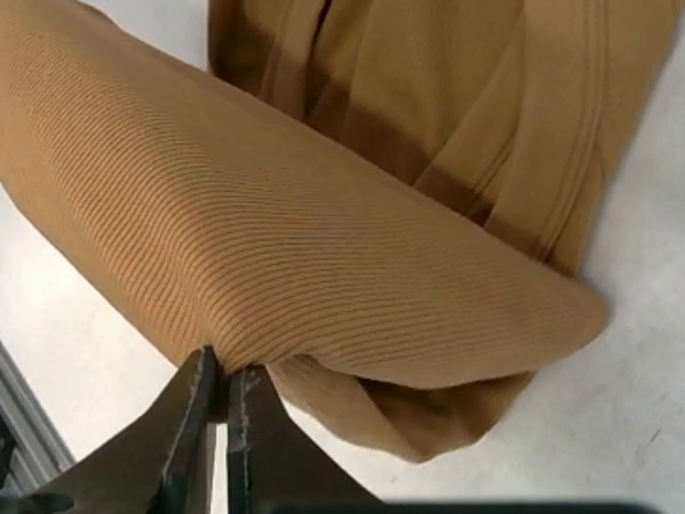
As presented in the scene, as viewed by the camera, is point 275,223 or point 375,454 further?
point 375,454

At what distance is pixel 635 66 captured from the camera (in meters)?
0.225

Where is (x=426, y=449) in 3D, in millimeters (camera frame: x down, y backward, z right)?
(63, -243, 27)

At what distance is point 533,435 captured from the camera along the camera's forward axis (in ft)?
0.870

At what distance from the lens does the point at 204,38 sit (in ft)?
1.158

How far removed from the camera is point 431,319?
179mm

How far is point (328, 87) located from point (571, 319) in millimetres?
134

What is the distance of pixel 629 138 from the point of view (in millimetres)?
232

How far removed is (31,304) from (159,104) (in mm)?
365

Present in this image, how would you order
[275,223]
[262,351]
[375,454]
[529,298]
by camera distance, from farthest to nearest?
[375,454] > [529,298] > [275,223] > [262,351]

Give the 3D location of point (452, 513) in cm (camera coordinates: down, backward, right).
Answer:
(1.1, -3.3, 0.5)

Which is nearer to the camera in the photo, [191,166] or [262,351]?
[262,351]

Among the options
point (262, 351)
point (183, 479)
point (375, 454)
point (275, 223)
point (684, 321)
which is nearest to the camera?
point (183, 479)

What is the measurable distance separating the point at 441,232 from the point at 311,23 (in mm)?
131

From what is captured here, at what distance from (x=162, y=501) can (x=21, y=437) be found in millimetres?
527

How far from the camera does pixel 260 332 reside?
0.144 meters

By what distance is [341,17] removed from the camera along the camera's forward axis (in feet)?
0.952

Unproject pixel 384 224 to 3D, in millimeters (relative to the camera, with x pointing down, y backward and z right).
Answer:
(-8, -187, 10)

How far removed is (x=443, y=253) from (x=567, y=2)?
0.294 ft

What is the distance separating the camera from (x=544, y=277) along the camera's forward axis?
0.221 metres

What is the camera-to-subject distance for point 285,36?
30.2 centimetres

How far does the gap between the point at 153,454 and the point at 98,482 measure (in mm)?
11
